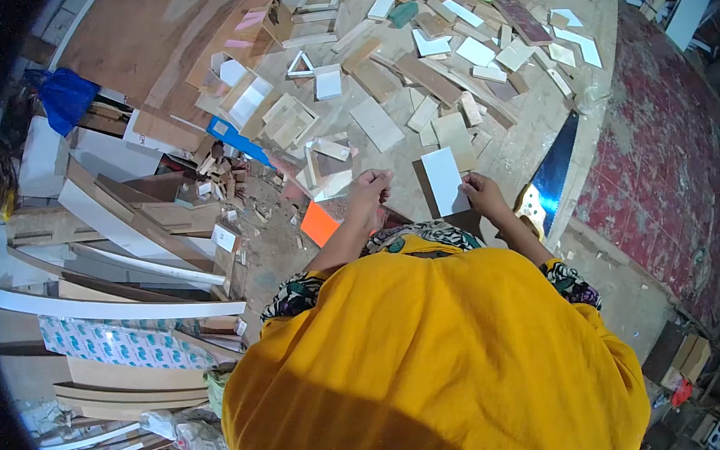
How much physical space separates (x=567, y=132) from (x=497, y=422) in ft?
2.218

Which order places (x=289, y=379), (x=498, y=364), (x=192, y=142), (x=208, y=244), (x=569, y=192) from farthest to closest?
(x=208, y=244)
(x=192, y=142)
(x=569, y=192)
(x=289, y=379)
(x=498, y=364)

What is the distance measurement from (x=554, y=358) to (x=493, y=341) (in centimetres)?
5.8

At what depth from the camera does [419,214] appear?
57.5cm

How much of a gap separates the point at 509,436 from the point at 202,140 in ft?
5.167

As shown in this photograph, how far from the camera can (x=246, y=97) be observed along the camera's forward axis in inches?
25.60

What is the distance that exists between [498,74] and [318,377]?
699 millimetres

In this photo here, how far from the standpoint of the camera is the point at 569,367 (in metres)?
0.143

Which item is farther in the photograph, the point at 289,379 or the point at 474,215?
the point at 474,215

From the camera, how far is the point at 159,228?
1244mm

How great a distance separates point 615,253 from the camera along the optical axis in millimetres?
973

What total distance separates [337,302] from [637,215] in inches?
67.67

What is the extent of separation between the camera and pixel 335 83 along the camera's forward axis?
58.8cm

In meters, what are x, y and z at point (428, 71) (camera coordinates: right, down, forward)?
(0.151, -0.363, 0.538)

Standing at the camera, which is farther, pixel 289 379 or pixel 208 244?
pixel 208 244

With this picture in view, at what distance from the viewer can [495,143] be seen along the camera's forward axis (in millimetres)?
536

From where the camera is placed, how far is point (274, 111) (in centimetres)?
60.8

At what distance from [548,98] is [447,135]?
0.315 m

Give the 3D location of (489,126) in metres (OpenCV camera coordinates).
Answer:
(0.293, -0.232, 0.537)

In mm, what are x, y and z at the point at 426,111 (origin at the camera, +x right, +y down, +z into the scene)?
(147, -261, 562)

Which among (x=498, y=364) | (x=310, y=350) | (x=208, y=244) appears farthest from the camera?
(x=208, y=244)

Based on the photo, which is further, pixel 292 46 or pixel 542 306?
pixel 292 46

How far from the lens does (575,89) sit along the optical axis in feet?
1.563
